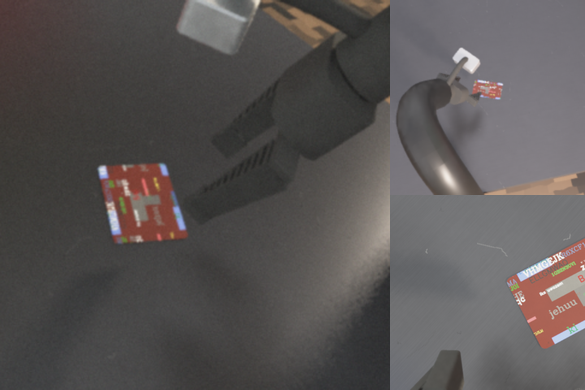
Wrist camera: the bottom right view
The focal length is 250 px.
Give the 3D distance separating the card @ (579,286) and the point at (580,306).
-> 1.4 centimeters
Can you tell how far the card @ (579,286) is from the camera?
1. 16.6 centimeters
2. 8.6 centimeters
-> 1. 16.6 centimeters
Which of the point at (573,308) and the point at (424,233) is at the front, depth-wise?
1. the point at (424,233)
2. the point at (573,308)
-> 2. the point at (573,308)
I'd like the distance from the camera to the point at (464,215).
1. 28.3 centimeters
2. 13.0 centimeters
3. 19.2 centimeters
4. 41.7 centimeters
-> 3. 19.2 centimeters
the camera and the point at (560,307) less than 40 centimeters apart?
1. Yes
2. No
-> 1. Yes
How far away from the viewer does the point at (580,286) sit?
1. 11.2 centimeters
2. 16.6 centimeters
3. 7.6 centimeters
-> 2. 16.6 centimeters
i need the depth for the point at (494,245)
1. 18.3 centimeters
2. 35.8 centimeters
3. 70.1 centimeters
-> 1. 18.3 centimeters
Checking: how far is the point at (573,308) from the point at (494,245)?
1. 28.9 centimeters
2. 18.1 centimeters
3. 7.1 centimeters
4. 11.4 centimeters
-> 3. 7.1 centimeters
